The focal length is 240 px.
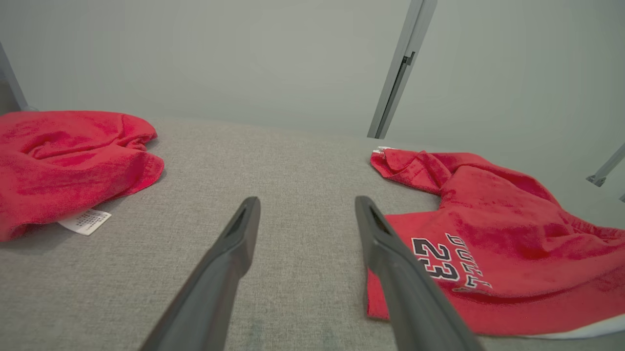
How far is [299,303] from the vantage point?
0.174m

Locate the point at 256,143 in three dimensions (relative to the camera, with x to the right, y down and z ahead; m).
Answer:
(-0.081, -0.039, 0.360)

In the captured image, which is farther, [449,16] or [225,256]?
[449,16]

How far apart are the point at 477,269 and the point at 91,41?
820mm

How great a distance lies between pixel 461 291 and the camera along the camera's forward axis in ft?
0.585

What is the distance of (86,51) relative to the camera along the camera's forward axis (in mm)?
539

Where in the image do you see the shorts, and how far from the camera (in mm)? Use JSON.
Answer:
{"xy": [488, 243], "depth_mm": 222}

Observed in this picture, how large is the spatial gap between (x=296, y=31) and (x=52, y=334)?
62.8cm

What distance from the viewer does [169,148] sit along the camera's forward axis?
0.309 m

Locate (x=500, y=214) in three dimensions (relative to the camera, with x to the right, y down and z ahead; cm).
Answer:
(18.9, 4.5, 23.5)

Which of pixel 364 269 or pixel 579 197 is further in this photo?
pixel 579 197

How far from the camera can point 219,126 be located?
39.8 centimetres

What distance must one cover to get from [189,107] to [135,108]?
14.2 cm

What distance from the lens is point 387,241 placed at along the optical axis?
0.255 feet

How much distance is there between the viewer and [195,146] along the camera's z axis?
1.060 feet

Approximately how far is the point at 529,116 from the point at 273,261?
0.985 metres

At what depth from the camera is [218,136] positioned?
36.4 centimetres

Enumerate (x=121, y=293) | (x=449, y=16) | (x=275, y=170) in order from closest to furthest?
(x=121, y=293) → (x=275, y=170) → (x=449, y=16)
